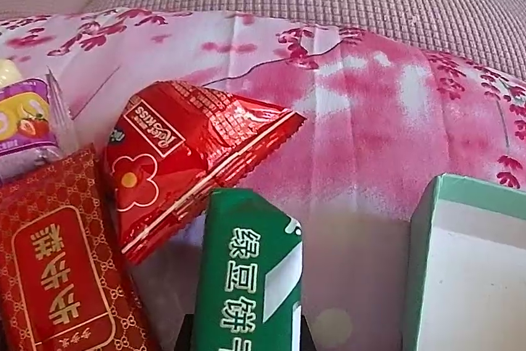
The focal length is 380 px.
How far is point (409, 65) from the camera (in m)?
0.197
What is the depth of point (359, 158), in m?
0.163
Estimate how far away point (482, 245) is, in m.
0.135
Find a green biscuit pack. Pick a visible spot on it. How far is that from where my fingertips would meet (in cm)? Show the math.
Where the fingertips would meet: pixel (243, 331), depth ≈ 12.9 cm
Green biscuit pack: pixel (248, 301), depth ≈ 9.0 cm
Ahead = object depth - fingertip depth = 9.0 - 12.9 = -3.9 cm
Right of the fingertips ≈ 0.1 cm
Down from the fingertips ≈ -1.8 cm
Total distance = √(ahead² + right² + down²) = √((-3.9)² + 0.1² + (-1.8)²) = 4.3 cm
